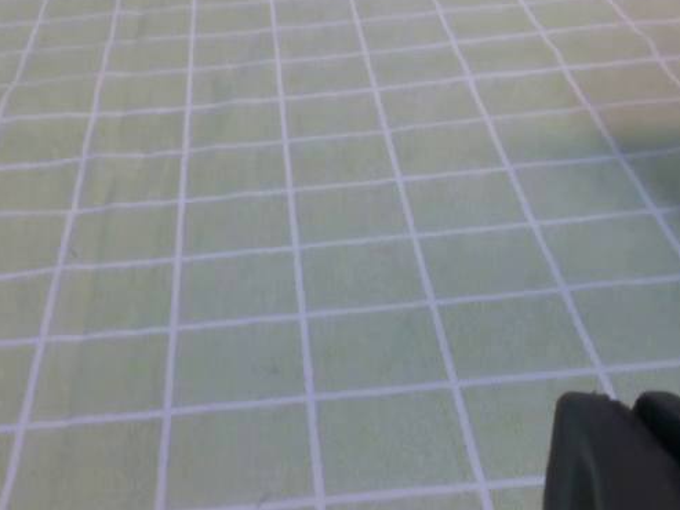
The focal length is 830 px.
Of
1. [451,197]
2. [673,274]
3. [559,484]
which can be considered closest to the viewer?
[559,484]

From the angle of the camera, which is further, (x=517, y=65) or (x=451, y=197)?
(x=517, y=65)

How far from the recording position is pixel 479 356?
0.964 ft

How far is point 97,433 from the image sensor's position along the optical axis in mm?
274

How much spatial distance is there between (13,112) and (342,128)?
17.9cm

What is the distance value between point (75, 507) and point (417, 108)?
0.26 m

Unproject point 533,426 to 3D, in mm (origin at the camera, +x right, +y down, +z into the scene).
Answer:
(62, 55, 270)

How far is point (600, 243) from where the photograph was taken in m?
0.34

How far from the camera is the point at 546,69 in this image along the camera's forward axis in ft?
1.48

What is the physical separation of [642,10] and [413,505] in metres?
0.36

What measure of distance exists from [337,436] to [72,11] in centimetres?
38.8

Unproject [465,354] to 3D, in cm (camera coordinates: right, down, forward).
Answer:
(4.4, 3.5, 29.5)

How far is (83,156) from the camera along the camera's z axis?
0.41 metres

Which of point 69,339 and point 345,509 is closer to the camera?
point 345,509

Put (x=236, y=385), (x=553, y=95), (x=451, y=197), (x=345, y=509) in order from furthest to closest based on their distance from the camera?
(x=553, y=95) → (x=451, y=197) → (x=236, y=385) → (x=345, y=509)

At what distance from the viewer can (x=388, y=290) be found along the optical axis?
1.058ft

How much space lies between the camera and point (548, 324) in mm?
304

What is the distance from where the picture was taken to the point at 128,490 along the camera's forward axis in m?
0.26

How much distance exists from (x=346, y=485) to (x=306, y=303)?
84 mm

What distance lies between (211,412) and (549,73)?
272 mm

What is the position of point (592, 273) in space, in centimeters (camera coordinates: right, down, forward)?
(9.6, 0.7, 32.4)

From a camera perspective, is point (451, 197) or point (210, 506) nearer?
point (210, 506)

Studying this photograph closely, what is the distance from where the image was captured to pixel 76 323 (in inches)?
12.43
